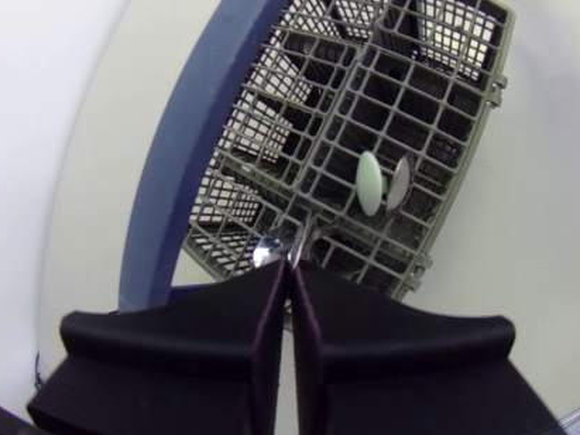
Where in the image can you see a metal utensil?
[277, 250]

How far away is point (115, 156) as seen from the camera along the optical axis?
1.322 feet

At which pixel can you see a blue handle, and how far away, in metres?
(215, 110), 0.073 metres

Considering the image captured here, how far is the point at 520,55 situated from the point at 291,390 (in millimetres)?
393

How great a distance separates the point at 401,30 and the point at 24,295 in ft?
2.486

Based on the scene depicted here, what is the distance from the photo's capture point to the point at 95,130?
0.428 meters

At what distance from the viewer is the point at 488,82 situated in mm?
128

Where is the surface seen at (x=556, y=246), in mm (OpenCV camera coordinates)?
(228, 32, 203)

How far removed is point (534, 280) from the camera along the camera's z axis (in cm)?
21.1

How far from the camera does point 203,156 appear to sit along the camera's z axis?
76 millimetres

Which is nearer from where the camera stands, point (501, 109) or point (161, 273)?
point (161, 273)

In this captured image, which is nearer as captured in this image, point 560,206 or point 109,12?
point 560,206

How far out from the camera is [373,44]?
0.491 feet

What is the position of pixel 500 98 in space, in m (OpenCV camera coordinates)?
(0.108, -0.058, 0.129)

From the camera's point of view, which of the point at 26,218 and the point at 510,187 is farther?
the point at 26,218

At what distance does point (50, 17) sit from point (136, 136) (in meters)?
0.280

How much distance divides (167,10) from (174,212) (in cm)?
45.6

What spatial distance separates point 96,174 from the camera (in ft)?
1.380

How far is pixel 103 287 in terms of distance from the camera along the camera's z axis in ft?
1.339
